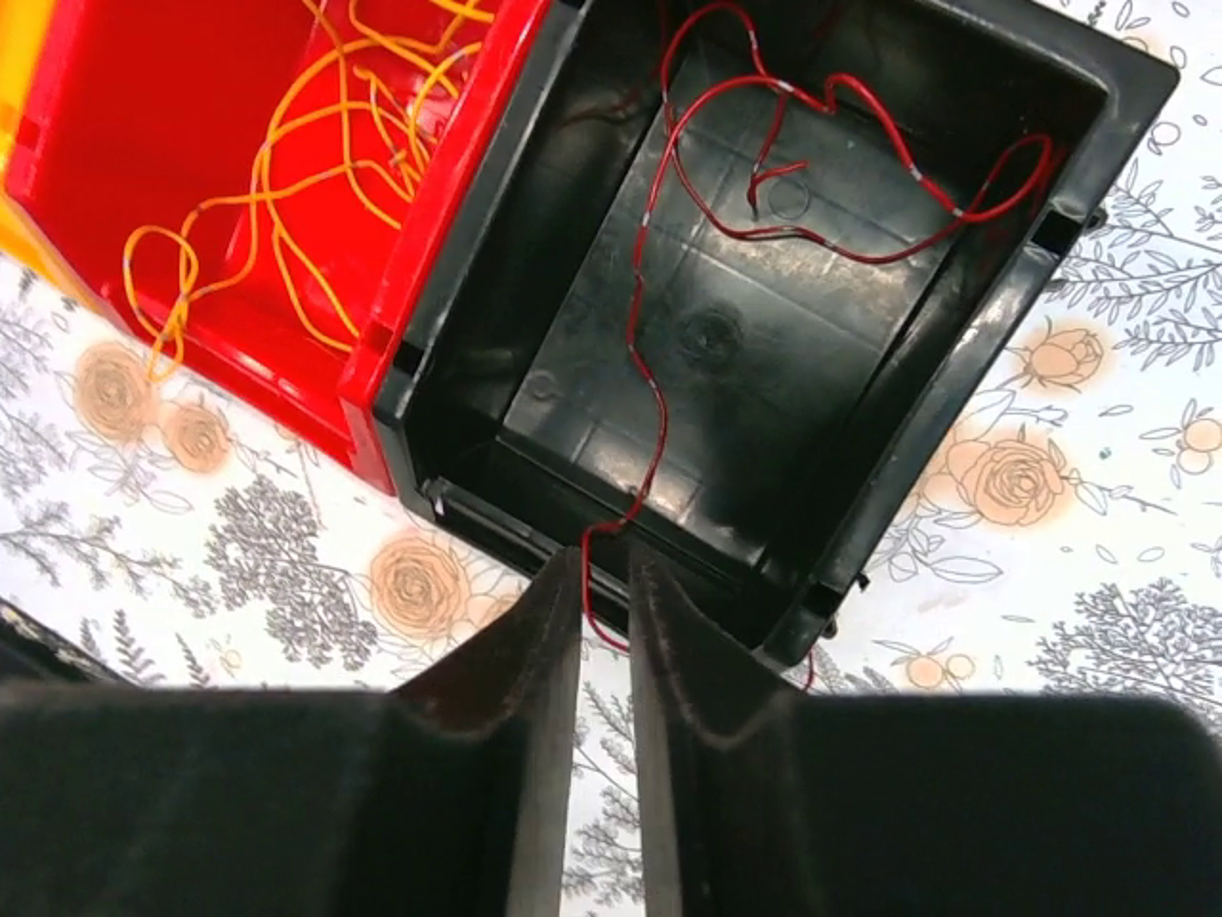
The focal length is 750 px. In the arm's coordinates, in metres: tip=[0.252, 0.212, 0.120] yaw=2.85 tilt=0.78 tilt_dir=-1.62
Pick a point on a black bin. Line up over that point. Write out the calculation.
Black bin: at (816, 371)
Going straight down, the gripper lands at: (680, 486)
Offset right in the picture ≈ 0.043 m
Offset up in the picture ≈ 0.039 m
Picture right, in the arm's axes = (cos(yaw), sin(yaw)) = (cos(2.85), sin(2.85)) = (-0.958, 0.287)
Picture up, in the arm's axes = (-sin(yaw), cos(yaw)) = (-0.287, -0.958)
Move = offset right * picture right + offset up * picture up = 0.043 * (-0.958, 0.287) + 0.039 * (-0.287, -0.958) = (-0.052, -0.025) m
New position = tip + move = (0.252, 0.212) + (-0.052, -0.025) = (0.200, 0.187) m
Distance to move = sqrt((-0.052)^2 + (-0.025)^2) = 0.058 m
Already lined up (within 0.02 m)? 0.058 >= 0.02, so no
